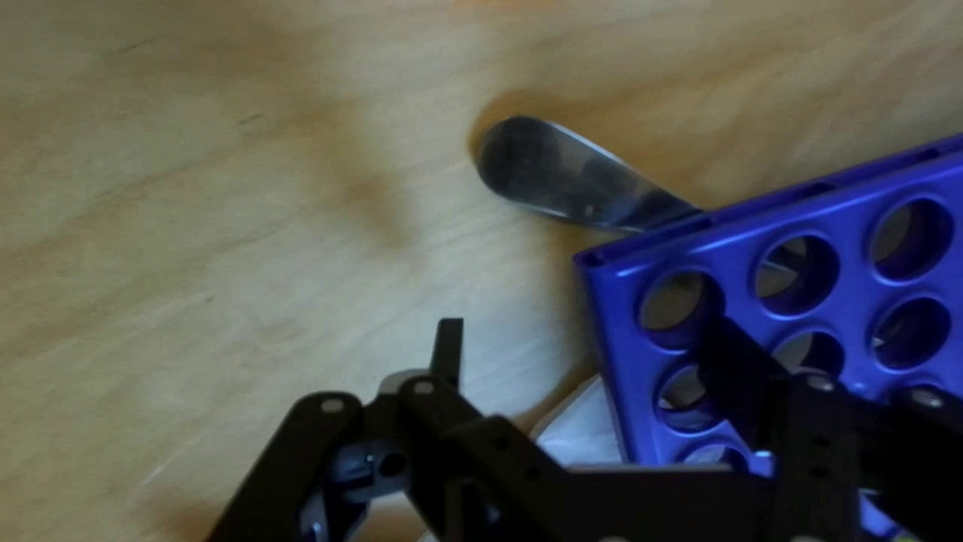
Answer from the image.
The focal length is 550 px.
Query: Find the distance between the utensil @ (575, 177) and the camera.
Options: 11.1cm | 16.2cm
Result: 16.2cm
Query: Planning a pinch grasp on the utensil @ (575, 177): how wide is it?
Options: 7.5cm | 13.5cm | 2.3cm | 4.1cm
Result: 2.3cm
